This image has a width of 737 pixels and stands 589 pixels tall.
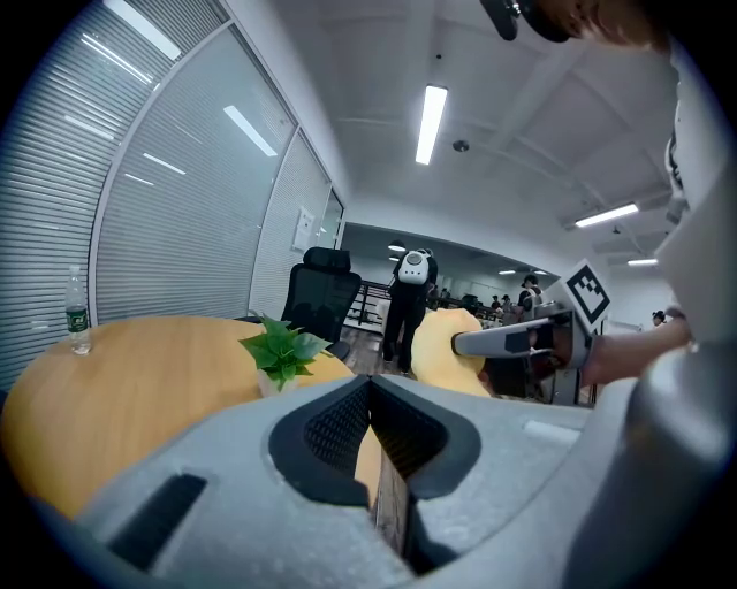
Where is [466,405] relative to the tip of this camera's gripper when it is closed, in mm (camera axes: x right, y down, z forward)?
(36, -1, -45)

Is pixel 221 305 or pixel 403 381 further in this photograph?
pixel 221 305

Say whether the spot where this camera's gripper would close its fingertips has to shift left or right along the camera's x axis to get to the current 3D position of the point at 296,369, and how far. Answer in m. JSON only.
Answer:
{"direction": "left", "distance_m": 0.161}

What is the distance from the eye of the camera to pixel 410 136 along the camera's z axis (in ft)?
6.846

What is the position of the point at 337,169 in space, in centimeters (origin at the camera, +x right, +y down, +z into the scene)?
(-50.7, -199.2, 247.8)

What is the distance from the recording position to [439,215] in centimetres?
326.4

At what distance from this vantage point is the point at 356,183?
3.409 meters

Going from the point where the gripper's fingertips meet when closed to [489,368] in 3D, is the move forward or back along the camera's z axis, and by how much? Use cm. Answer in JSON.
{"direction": "forward", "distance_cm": 6.1}

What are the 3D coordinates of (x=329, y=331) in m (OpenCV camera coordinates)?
(-0.252, 0.262, 1.089)

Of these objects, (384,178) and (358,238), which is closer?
(384,178)

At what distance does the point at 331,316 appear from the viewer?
1112mm

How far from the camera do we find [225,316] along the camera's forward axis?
1092 millimetres

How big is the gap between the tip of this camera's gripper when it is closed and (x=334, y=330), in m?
1.022

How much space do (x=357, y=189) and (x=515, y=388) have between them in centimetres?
403.6

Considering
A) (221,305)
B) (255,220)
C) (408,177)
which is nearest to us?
(221,305)

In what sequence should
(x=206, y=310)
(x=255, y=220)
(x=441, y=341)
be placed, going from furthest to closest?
(x=255, y=220)
(x=206, y=310)
(x=441, y=341)

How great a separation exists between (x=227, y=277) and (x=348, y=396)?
55.92 inches

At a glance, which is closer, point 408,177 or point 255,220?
point 255,220

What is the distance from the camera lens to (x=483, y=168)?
240.5cm

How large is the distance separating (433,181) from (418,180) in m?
0.306

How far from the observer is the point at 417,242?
4272mm

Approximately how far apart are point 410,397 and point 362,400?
32 millimetres

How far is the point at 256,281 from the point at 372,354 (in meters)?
1.995

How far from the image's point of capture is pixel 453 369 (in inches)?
6.73

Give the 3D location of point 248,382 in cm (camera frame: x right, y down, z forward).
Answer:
(-32.5, 24.6, 38.1)

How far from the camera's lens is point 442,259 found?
13.675 ft

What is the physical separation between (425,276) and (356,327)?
7.199 feet
